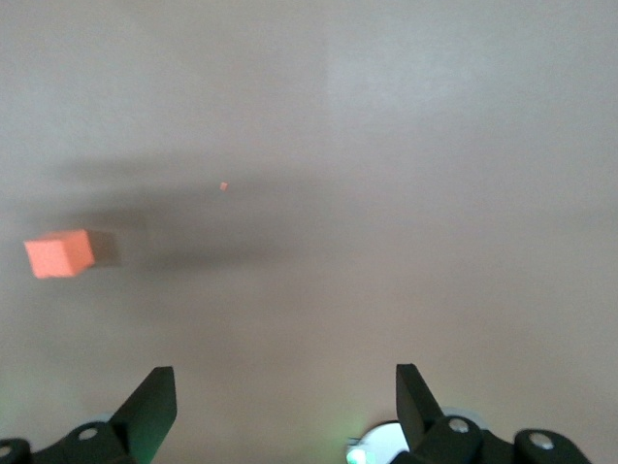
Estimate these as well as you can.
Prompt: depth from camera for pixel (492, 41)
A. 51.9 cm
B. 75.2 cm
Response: A

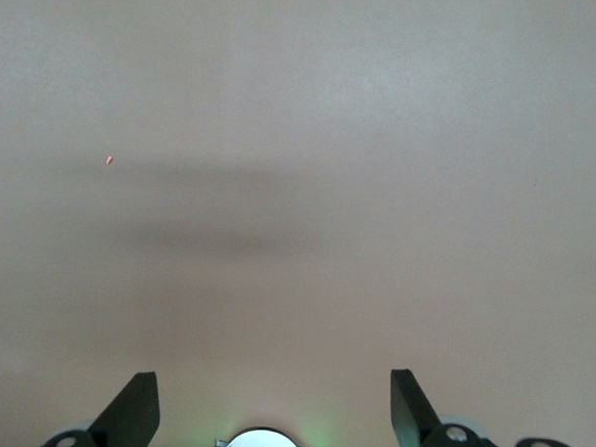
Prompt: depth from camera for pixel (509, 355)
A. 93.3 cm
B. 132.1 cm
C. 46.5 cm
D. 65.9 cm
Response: D

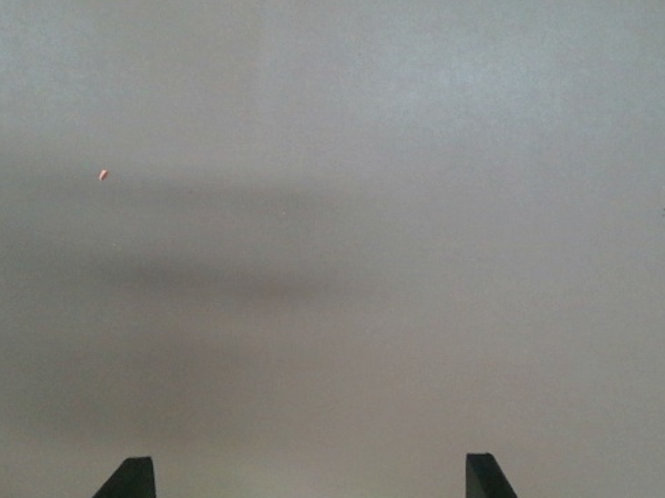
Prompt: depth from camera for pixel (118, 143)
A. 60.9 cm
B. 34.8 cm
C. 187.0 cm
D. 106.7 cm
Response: A

